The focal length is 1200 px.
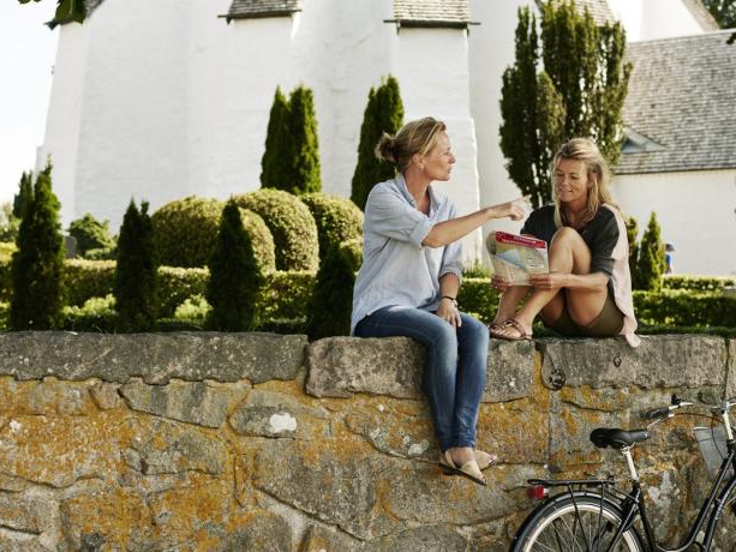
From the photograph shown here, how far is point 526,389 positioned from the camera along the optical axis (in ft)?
15.8

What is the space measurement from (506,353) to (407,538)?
82 cm

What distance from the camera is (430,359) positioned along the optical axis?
448 centimetres

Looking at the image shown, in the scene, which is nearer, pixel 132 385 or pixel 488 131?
pixel 132 385

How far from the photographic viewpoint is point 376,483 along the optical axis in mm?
4492

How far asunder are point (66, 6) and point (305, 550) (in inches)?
109

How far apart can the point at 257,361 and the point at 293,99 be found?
61.6ft

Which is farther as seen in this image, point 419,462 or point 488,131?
point 488,131

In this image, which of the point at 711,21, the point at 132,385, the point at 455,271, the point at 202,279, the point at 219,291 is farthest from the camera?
the point at 711,21

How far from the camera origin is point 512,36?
2667cm

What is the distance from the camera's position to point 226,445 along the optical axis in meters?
4.25

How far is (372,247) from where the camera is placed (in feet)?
15.8

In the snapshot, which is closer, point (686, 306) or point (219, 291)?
point (219, 291)

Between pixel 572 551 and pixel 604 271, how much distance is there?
1.24 metres

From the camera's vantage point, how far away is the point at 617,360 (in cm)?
506

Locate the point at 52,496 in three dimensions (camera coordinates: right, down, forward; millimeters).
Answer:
(-1057, 738, 4038)

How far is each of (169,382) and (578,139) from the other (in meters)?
2.23

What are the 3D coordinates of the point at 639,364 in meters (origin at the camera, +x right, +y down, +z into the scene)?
(1.16, 0.38, 5.13)

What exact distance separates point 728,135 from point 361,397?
24.0 meters

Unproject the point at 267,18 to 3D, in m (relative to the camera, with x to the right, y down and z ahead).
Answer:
(-2.09, -5.34, 24.94)

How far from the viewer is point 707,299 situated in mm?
16581

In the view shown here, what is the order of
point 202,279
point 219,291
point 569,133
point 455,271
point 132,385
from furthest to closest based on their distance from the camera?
point 569,133, point 202,279, point 219,291, point 455,271, point 132,385

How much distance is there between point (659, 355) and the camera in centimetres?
520
